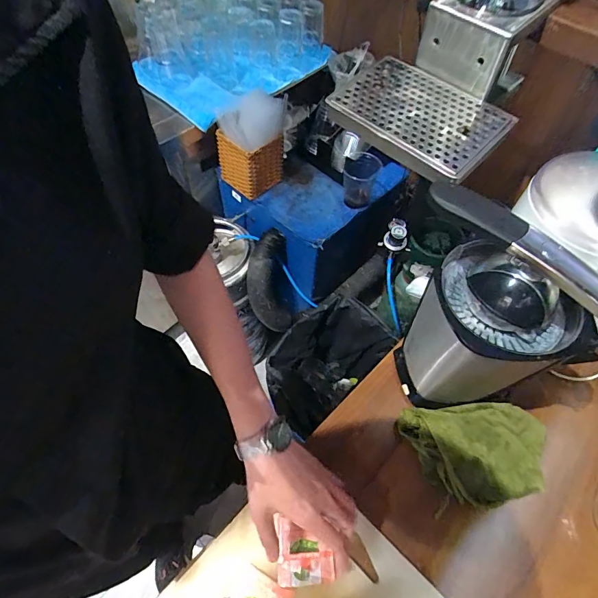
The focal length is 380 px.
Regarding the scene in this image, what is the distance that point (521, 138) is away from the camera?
2.573 feet

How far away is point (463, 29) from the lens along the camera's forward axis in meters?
0.51

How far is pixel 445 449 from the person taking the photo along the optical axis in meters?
0.50

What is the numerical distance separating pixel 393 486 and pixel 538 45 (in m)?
0.63

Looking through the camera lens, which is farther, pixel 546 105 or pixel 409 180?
pixel 409 180

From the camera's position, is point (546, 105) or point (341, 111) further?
point (546, 105)

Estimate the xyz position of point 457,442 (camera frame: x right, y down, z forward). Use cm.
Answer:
(20.6, 18.7, 49.8)

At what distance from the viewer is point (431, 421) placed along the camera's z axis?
50.7 centimetres

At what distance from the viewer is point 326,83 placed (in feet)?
3.09

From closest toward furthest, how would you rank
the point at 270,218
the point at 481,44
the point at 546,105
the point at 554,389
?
the point at 481,44 → the point at 554,389 → the point at 546,105 → the point at 270,218

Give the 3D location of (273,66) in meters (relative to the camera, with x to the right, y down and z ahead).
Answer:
(-0.063, -0.569, 0.936)

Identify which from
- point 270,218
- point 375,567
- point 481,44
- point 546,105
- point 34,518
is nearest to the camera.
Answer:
point 34,518

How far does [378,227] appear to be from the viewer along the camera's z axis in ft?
3.74

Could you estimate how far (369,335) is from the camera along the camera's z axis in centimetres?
109.3

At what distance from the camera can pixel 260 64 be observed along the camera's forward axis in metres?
0.93

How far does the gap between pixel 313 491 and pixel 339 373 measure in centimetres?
86.9

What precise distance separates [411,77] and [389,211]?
533 mm

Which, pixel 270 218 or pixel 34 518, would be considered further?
pixel 270 218

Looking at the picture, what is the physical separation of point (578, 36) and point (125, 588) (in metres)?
1.53

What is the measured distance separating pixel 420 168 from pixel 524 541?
503 mm

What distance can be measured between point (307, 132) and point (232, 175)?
24.5cm

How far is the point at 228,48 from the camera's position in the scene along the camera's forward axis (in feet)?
3.08

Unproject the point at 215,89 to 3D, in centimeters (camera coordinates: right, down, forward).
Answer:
(-21.1, -53.2, 97.2)
